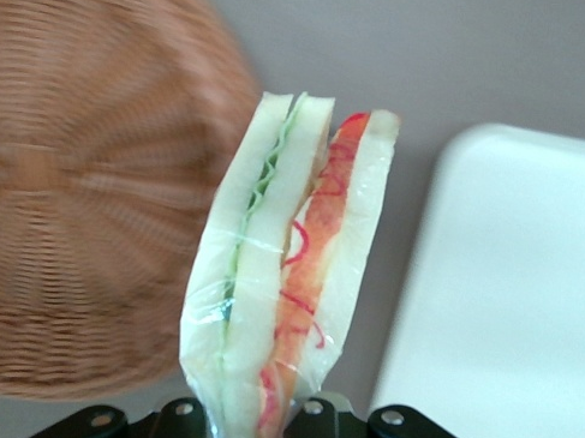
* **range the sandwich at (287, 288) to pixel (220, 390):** 1.2 inches
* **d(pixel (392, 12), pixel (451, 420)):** 11.9 inches
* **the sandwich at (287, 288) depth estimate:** 4.8 inches
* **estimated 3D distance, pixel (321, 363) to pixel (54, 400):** 10.3 inches
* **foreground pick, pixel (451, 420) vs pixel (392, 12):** pixel (392, 12)
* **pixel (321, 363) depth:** 4.7 inches
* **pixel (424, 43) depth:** 11.0 inches
